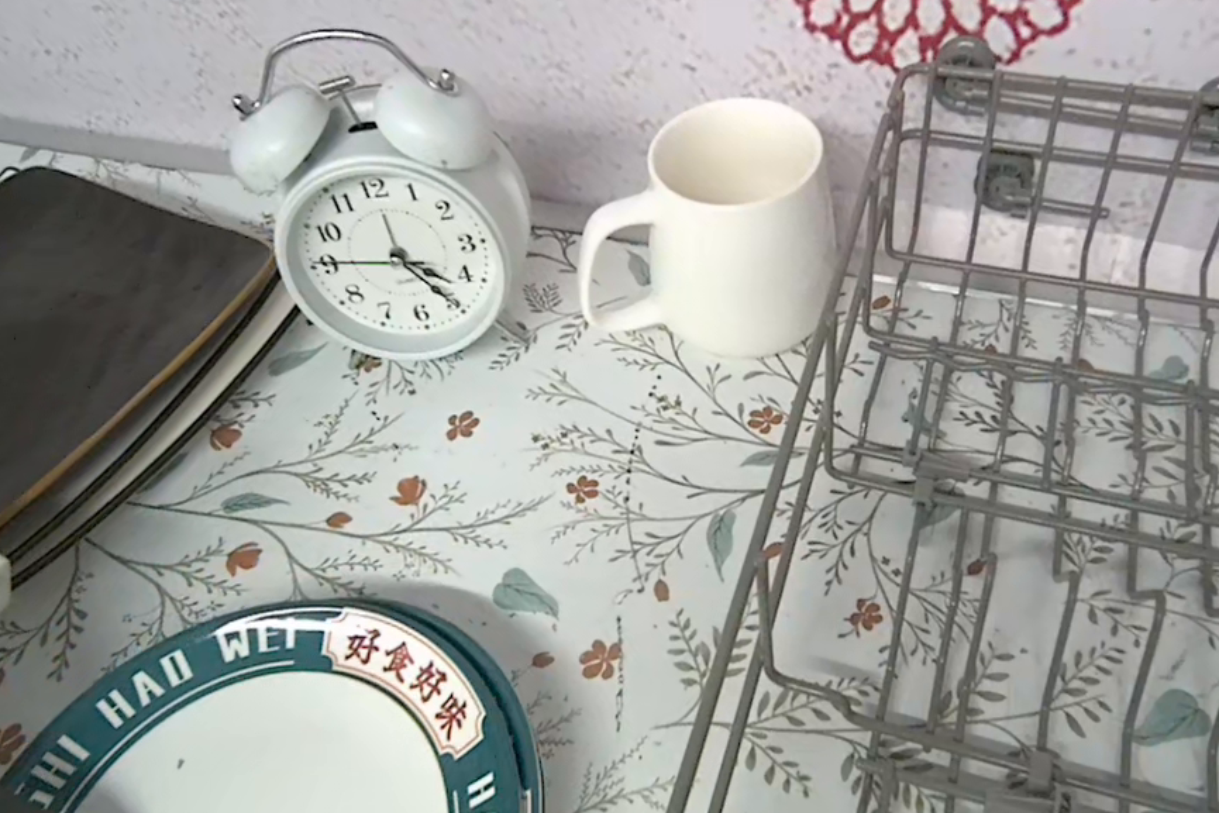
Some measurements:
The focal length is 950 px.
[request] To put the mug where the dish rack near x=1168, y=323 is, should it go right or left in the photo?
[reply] right
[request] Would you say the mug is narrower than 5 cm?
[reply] no
